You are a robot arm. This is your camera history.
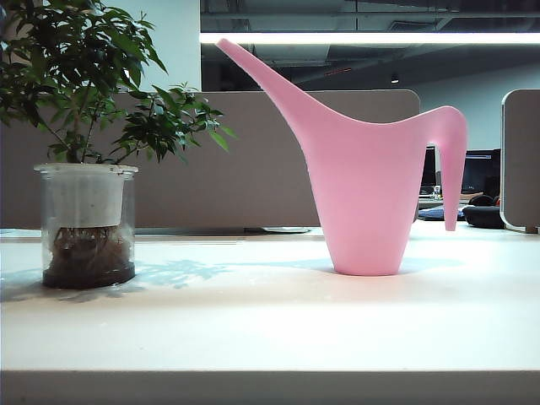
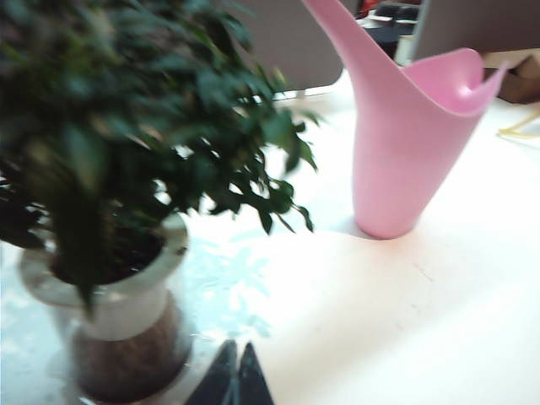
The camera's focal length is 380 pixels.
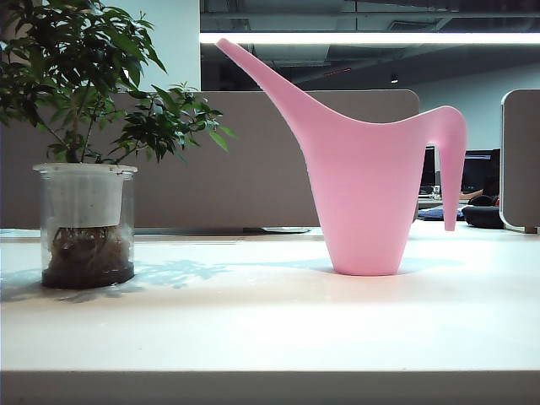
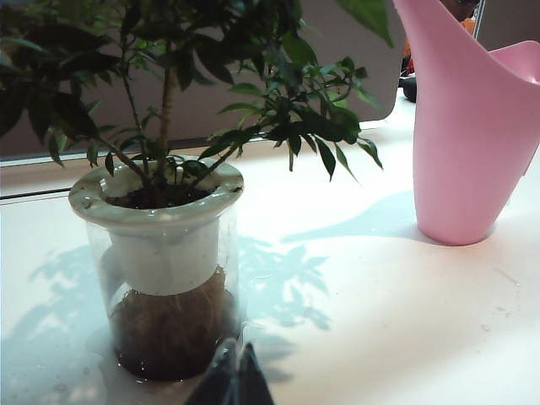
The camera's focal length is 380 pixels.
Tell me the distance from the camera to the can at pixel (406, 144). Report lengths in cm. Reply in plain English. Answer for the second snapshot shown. The estimated depth of the can at pixel (406, 144) from the camera is 38.8 centimetres.
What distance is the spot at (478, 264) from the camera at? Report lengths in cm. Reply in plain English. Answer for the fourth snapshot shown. The range from the camera to the spot at (478, 264) is 41.1 centimetres.
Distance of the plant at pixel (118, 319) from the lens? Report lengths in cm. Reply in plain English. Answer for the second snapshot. Seen from the camera, the plant at pixel (118, 319) lies at a depth of 26.2 centimetres.
